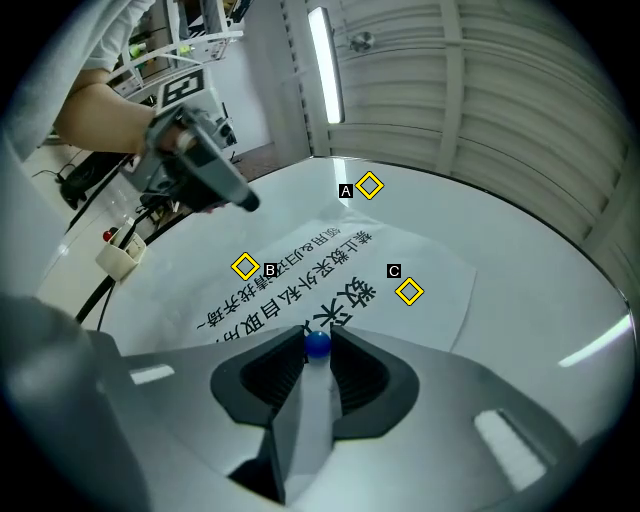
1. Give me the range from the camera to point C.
Approximately 11.3 centimeters
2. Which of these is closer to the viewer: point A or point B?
Point B
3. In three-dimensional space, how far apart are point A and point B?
Approximately 26.6 centimeters
